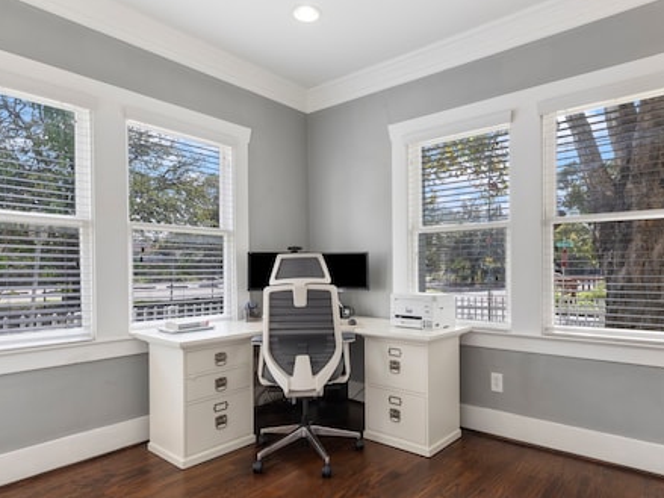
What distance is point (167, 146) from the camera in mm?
3310

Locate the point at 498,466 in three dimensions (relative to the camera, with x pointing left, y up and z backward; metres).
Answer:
(-0.96, -1.25, -2.52)

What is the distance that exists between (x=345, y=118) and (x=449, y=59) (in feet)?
3.26

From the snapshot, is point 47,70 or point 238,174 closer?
point 47,70

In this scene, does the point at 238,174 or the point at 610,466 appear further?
the point at 238,174

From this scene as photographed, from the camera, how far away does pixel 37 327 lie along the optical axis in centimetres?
268

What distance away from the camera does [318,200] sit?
413 centimetres

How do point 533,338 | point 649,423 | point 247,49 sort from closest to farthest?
point 649,423
point 533,338
point 247,49

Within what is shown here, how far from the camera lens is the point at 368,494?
7.43 ft

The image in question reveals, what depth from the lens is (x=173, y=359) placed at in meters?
2.74

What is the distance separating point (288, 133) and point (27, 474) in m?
2.98

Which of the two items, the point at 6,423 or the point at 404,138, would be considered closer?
the point at 6,423

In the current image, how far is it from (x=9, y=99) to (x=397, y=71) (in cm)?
247

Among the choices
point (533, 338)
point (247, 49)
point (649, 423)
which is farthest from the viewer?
point (247, 49)

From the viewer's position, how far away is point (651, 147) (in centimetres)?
249

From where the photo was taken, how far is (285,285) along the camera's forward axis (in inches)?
106

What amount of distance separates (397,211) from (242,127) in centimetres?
136

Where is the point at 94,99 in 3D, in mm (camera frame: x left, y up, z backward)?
(1408, 887, -2900)

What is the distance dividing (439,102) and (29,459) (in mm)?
3371

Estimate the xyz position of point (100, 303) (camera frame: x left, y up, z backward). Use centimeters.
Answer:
(140, -34, -287)

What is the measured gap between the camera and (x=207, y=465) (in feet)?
8.72

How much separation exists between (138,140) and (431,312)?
87.7 inches

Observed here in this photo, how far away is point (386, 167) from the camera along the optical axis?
12.0 feet
